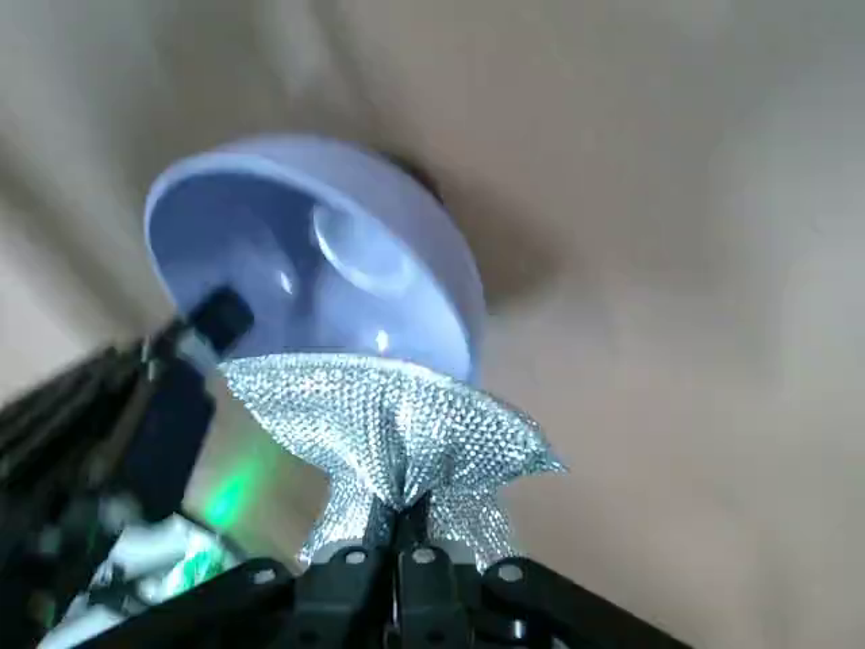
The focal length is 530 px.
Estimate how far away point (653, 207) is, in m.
0.176
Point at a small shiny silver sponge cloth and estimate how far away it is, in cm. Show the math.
Location: (398, 431)
Edge pixels: (388, 537), (394, 360)
Span in pixels = √((394 - 388)² + (537 - 360)²) = 177 px
Real span ≈ 4.1 cm
Depth = focal length · real span / span in pixels = 530 · 4.1 / 177 = 12.3 cm
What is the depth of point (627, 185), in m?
0.174
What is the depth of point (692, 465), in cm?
26.5
